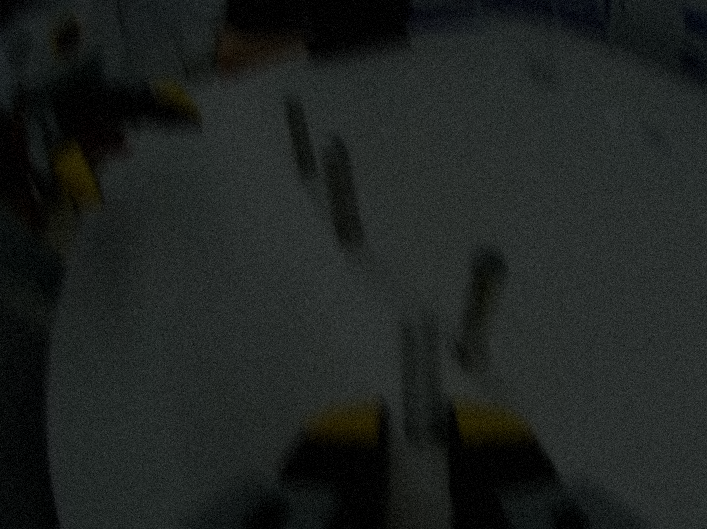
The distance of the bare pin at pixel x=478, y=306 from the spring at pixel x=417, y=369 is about 5 cm.
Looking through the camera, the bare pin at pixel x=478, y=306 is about 10 cm away.
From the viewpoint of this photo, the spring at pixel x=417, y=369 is 13 cm away.
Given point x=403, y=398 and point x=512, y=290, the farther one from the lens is point x=512, y=290.
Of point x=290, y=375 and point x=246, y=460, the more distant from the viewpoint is point x=290, y=375.
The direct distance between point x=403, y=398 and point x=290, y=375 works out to 5 cm.
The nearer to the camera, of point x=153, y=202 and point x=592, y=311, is point x=592, y=311.
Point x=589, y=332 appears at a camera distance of 13 cm.
